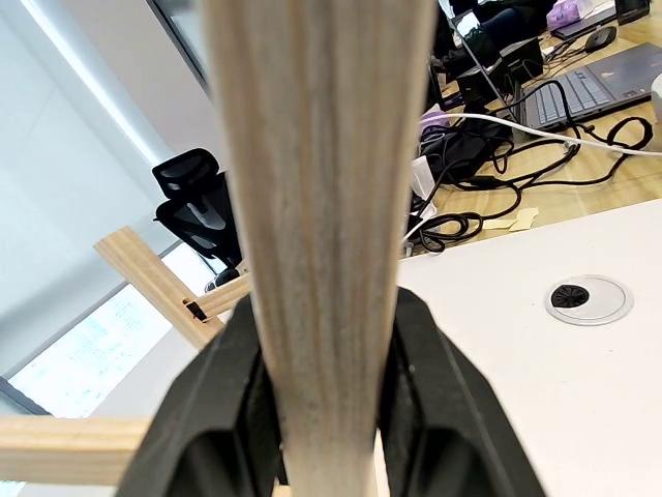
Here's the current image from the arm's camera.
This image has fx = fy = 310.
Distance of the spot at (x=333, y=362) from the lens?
0.062 m
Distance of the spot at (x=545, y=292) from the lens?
0.282 m
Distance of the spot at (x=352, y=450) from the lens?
0.073 m
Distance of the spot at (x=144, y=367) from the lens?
0.609 m
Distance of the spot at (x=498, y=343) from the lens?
0.268 m
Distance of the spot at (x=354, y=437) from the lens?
0.071 m
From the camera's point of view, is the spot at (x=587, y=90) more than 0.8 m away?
No
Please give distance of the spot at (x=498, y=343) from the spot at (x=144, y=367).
0.620 m
